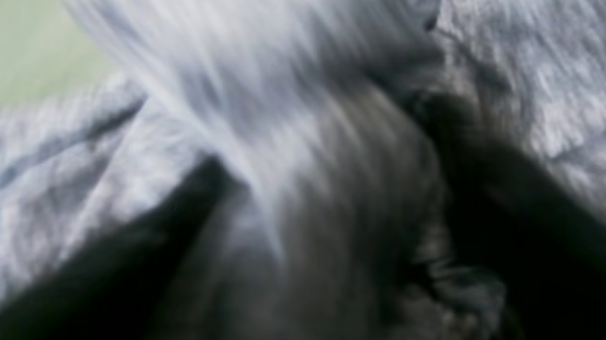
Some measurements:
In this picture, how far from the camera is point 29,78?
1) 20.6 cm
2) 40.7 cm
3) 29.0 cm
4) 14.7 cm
4)
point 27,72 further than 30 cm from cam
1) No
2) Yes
1)
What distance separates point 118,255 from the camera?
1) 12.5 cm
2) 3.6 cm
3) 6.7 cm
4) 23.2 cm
3)
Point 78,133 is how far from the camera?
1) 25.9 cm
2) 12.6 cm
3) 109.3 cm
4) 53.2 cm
2)
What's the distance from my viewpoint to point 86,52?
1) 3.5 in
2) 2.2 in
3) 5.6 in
3)
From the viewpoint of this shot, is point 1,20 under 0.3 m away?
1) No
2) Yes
2)
